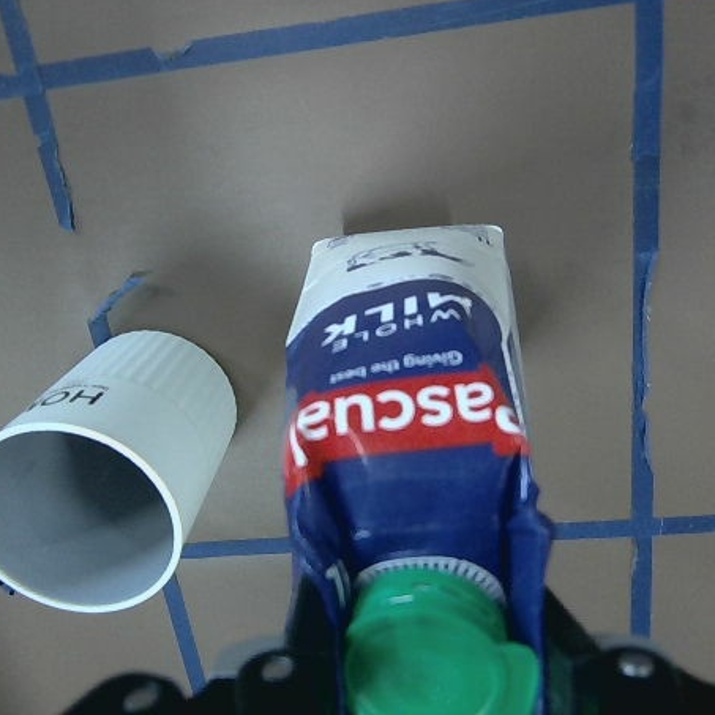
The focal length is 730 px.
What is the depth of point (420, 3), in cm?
27.7
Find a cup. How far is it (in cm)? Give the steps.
Pixel: (79, 497)
Edge pixels: (35, 598), (147, 332)
Size in pixels = sqrt((147 - 35)**2 + (598 - 332)**2) = 289 px
Physical size ~ 11.7 cm
Distance from the camera = focal length * physical size / size in pixels = 730 * 11.7 / 289 = 29.6 cm
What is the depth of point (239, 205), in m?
0.31
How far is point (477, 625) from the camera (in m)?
0.12
